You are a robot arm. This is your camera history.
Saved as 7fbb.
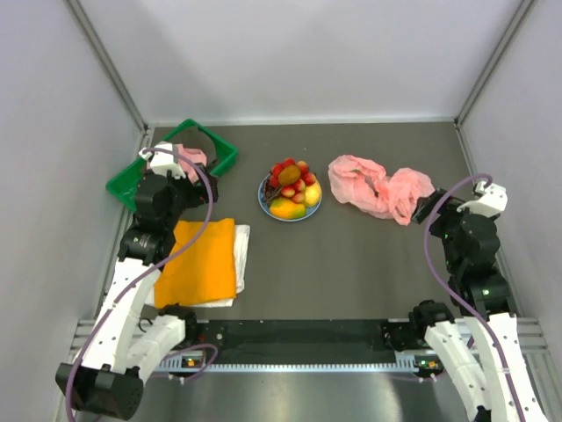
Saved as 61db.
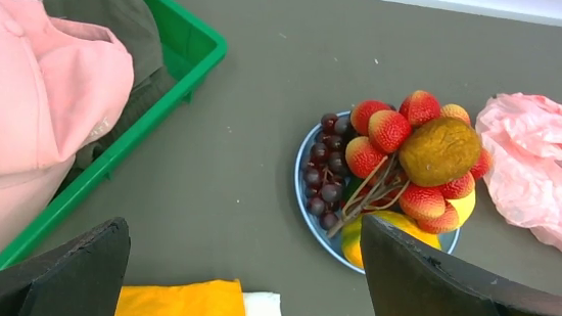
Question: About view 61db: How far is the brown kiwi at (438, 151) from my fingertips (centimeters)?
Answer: 24.7

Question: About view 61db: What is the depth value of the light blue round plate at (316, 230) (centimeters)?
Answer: 40.8

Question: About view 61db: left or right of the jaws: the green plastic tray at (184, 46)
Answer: left

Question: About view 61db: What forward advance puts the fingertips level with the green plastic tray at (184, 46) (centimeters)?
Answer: 32.7

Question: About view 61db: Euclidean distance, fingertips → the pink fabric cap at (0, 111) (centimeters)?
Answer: 22.7

